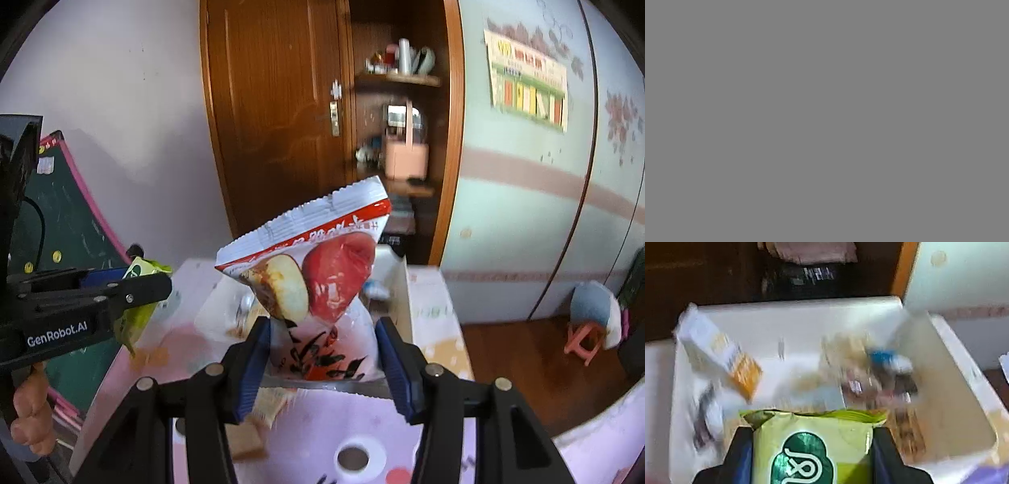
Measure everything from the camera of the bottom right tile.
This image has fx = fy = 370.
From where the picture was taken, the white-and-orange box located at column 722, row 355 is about 43.2 cm away.
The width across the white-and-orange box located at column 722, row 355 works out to 4.4 cm.
